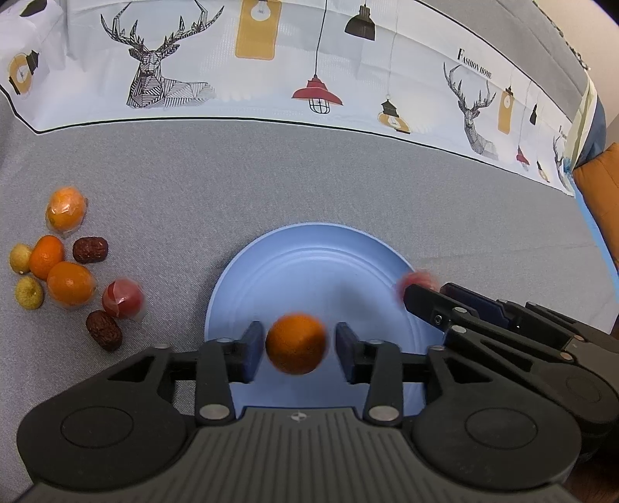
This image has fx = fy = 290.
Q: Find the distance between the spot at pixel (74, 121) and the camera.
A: Around 25.3 cm.
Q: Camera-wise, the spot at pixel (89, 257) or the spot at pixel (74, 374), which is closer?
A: The spot at pixel (74, 374).
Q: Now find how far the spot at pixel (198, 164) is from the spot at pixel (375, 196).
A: Around 20.1 cm.
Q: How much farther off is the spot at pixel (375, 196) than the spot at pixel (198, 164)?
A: Around 4.9 cm.
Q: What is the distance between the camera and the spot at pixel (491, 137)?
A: Around 53.8 cm.
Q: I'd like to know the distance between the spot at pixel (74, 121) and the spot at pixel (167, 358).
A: Around 37.0 cm.
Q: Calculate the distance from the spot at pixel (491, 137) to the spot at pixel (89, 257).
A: Around 77.5 cm.
